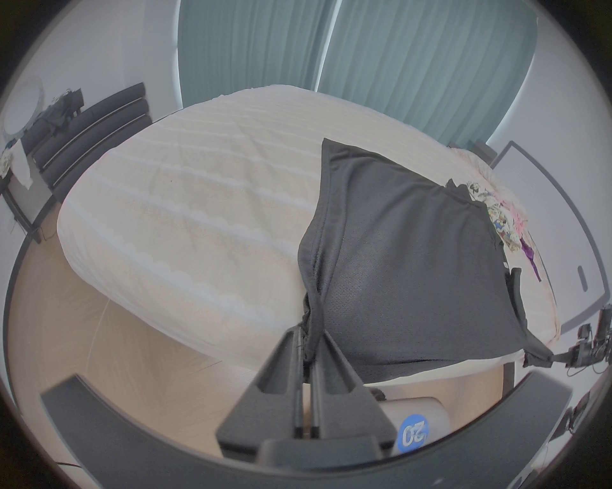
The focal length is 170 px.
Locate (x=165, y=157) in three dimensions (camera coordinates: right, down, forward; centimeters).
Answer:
(-27.1, -17.0, 23.8)

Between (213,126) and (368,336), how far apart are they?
21.27 inches

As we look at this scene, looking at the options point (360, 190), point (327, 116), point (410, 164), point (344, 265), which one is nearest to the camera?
point (344, 265)

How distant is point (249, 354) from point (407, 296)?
0.576 feet

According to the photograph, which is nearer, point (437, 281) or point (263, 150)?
point (437, 281)

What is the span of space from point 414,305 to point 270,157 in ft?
1.06

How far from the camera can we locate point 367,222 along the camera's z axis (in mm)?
208

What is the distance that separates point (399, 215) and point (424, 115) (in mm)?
1743

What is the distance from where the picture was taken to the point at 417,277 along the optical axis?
175 millimetres

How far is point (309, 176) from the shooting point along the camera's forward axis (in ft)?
0.89

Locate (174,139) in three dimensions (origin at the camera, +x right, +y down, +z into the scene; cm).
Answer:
(-30.3, -24.6, 28.2)

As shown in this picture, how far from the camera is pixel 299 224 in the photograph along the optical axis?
8.14 inches

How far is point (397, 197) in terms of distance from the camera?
24.6cm

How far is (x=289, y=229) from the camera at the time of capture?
0.20 metres

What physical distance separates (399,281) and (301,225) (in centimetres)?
13.4

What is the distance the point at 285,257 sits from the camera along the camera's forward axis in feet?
0.58

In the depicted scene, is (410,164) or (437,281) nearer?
(437,281)

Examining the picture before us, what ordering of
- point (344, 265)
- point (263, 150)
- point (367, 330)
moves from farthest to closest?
point (263, 150)
point (344, 265)
point (367, 330)

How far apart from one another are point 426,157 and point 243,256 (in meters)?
0.78

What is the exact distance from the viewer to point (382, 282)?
0.17 m

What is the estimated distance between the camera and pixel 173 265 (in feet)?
0.47

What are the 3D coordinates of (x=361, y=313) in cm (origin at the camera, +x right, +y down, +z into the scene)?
(5.6, 6.7, 14.9)

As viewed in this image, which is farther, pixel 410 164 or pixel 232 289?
pixel 410 164
